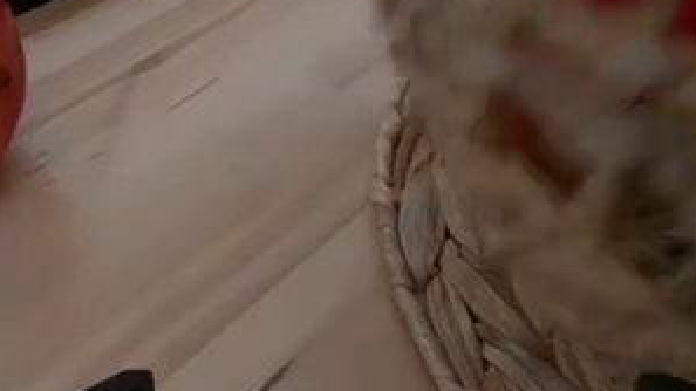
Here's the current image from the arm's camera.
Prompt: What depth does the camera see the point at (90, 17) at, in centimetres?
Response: 31.4 centimetres

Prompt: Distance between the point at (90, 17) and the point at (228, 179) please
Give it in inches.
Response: 4.5 inches

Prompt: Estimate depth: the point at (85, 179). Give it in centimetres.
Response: 24.6 centimetres

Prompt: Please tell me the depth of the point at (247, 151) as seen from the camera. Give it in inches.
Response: 10.3 inches

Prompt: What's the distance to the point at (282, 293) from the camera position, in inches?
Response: 8.5 inches

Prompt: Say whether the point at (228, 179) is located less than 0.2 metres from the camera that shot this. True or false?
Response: False

